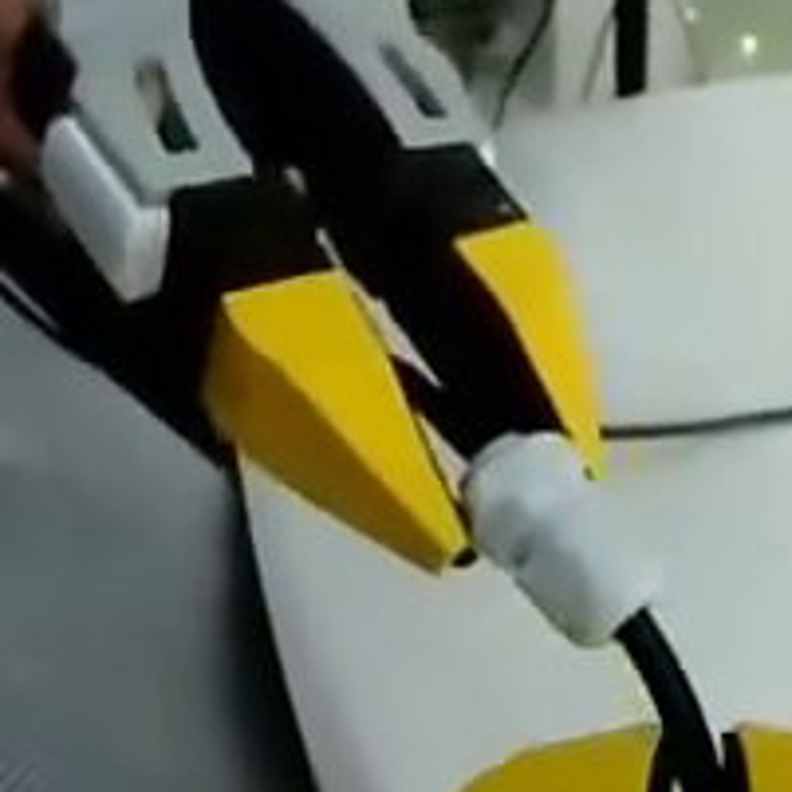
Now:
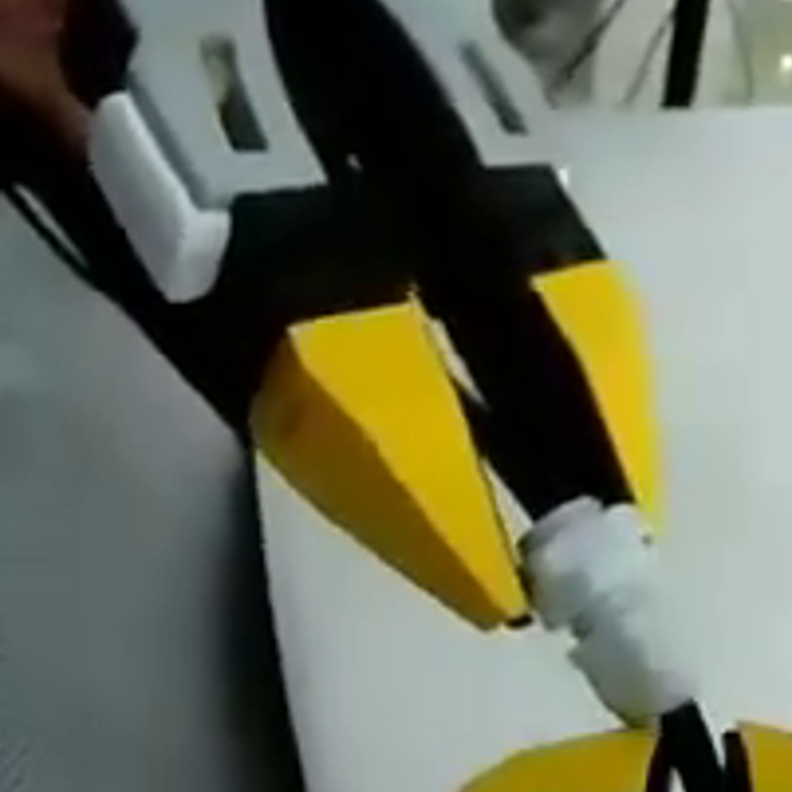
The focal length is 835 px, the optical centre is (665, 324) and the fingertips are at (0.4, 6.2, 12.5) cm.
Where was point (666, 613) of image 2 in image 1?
[604, 530]
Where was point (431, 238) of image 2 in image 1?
[358, 216]
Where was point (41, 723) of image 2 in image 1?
[57, 778]
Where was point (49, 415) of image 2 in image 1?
[42, 487]
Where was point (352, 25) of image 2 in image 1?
[274, 37]
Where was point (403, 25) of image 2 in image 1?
[323, 32]
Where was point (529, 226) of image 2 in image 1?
[451, 197]
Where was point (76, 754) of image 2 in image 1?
out of view
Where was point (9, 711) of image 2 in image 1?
[24, 759]
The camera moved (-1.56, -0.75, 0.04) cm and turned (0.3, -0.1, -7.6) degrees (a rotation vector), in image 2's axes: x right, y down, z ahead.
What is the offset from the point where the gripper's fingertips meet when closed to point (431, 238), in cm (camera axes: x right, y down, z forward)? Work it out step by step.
Same point in image 1: (358, 216)
Lens distortion: too large to triangulate
Depth ≈ 13.8 cm
Right of the camera ≈ -4.0 cm
Down from the camera ≈ -1.5 cm
Offset = (right, down, depth) − fingertips = (-4.0, -1.5, 13.8) − (0.4, 6.2, 12.5) = (-4.4, -7.7, 1.3) cm
Would closing now pinch that exact spot? no
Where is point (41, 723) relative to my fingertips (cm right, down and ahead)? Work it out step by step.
Same point in image 1: (57, 778)
Lens distortion: too large to triangulate
Depth ≈ 17.8 cm
Right of the camera ≈ -18.9 cm
Down from the camera ≈ 12.1 cm
Offset = (right, down, depth) − fingertips = (-18.9, 12.1, 17.8) − (0.4, 6.2, 12.5) = (-19.3, 5.9, 5.3) cm
Would closing now pinch that exact spot? no
